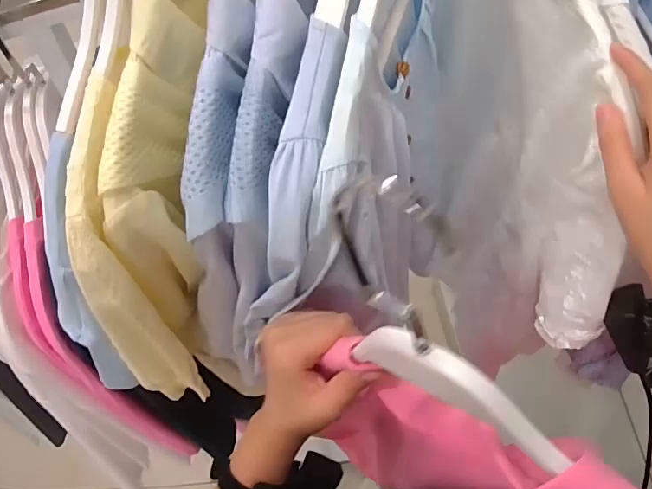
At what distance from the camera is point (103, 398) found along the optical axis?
534 millimetres

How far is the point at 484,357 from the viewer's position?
0.63m

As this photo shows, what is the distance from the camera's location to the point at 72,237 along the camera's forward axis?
31.7 centimetres

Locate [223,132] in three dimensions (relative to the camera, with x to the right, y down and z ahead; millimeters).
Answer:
(-65, -67, 322)

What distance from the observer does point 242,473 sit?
0.37 metres

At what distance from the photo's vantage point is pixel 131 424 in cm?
59.2

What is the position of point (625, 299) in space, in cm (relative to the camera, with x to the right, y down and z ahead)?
(19.7, 4.1, 31.3)

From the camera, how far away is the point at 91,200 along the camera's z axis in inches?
12.34

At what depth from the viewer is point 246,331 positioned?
16.54 inches

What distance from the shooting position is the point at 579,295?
330 mm

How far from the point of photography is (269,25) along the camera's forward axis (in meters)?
0.31

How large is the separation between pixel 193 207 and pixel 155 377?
7.66 inches

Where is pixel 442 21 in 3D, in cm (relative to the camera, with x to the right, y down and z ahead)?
(13.2, -26.3, 57.6)

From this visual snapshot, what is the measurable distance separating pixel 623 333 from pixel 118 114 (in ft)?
1.21
